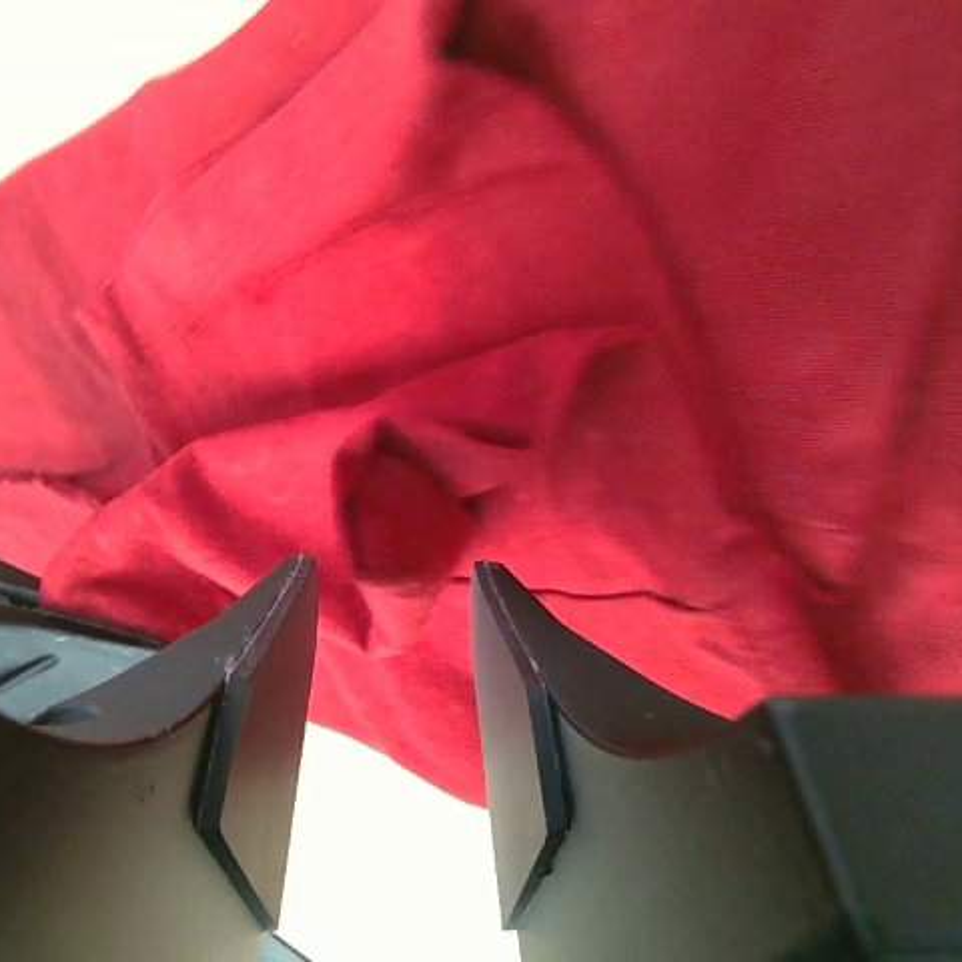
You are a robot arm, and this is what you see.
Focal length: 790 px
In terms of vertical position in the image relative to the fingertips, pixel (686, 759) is further down.
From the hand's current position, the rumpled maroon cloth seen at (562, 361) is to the right.
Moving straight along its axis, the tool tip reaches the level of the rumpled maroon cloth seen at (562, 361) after 30 mm.
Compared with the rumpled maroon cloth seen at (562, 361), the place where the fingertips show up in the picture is lower.
